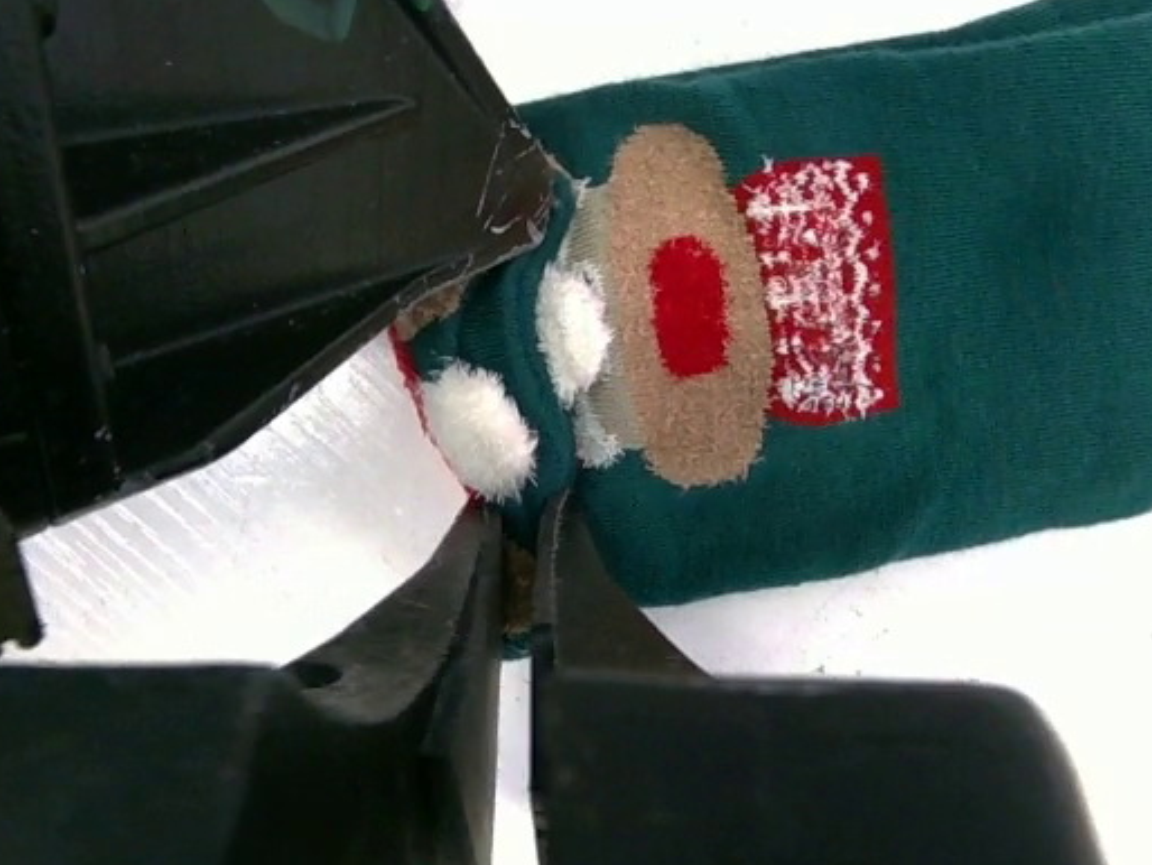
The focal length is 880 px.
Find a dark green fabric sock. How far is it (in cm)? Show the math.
Pixel: (926, 285)
Edges: (812, 55), (908, 557)
Size in the image = √((908 - 812)² + (557 - 55)²) = 511 px
True size ≈ 8.2 cm
Distance = focal length × true size / size in the image = 880 × 8.2 / 511 = 14.1 cm
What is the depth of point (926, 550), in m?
0.148
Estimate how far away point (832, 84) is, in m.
0.134
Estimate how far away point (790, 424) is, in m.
0.140
